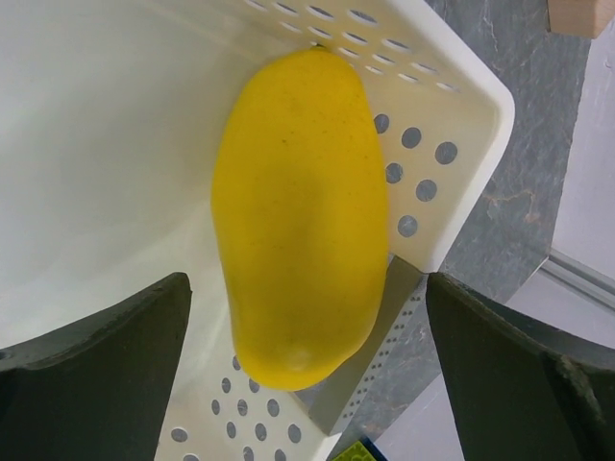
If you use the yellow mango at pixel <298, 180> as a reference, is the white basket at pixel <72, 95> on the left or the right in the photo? Left.
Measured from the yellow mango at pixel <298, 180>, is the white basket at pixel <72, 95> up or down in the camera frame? Up.
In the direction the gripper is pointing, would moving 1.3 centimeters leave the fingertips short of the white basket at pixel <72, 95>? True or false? True.
